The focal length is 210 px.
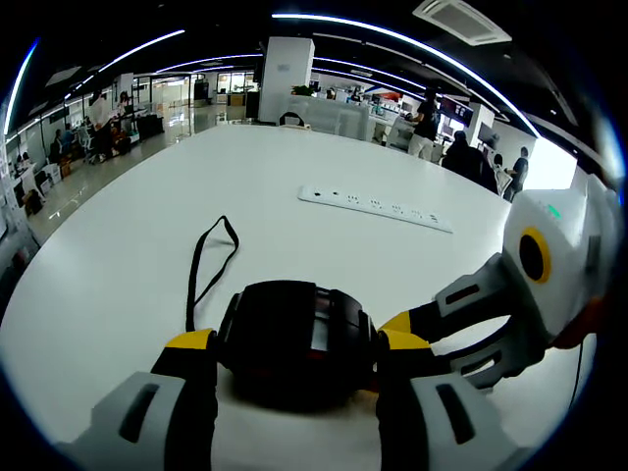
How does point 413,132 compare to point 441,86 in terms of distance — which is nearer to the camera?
point 413,132

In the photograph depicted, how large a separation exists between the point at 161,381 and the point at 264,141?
62.3 cm

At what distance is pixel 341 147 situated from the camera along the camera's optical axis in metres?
0.62

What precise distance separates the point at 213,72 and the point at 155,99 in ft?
6.05

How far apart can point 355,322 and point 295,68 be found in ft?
16.84

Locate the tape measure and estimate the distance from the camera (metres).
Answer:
(293, 340), 0.075 metres

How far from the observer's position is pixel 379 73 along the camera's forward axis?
13.997ft

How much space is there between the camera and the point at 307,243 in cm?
23.8

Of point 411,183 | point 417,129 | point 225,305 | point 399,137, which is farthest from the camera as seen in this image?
point 399,137

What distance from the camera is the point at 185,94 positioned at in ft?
13.00

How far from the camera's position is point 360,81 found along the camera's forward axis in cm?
460.5

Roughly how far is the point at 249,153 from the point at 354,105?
65.0cm

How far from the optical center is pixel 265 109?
160.45 inches

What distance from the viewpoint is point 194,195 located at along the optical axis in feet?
0.94

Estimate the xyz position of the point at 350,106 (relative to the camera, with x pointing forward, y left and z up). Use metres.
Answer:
(0.809, -0.209, 0.609)

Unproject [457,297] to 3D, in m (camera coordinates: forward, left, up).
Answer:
(0.115, -0.111, -0.045)

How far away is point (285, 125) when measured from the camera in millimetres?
795

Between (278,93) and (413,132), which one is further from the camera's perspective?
(278,93)
